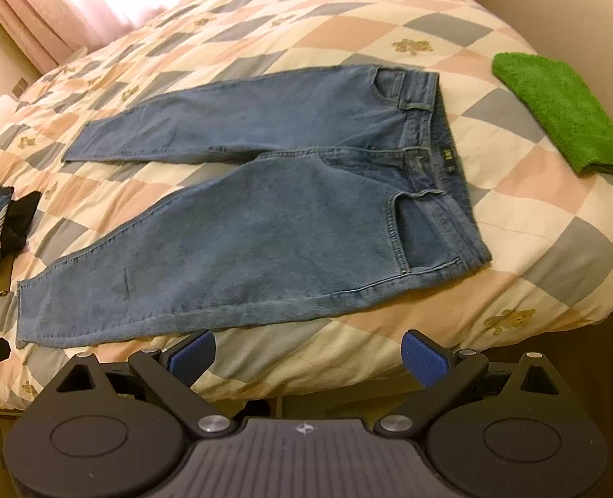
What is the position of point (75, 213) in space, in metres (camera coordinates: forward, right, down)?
(0.537, -0.511, -0.087)

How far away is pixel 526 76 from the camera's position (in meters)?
0.38

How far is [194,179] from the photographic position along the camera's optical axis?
0.47 metres

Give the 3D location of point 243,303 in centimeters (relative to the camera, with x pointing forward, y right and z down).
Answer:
(36.5, -7.7, 6.6)

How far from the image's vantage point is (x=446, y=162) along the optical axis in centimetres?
38.0

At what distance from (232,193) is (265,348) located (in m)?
0.21

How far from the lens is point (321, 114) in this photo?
17.37 inches

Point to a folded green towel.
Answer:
[556,108]

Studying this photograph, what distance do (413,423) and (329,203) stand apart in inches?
13.16

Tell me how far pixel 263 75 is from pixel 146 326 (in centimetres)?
49.5

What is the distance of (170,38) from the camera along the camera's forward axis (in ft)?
2.50

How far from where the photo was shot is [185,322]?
0.36 meters

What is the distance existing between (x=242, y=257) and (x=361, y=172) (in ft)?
0.61

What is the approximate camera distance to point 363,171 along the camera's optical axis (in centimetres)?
38.3

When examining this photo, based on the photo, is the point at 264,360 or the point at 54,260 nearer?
the point at 264,360

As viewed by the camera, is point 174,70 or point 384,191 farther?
point 174,70

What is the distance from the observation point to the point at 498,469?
36mm

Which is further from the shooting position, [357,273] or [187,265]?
[187,265]
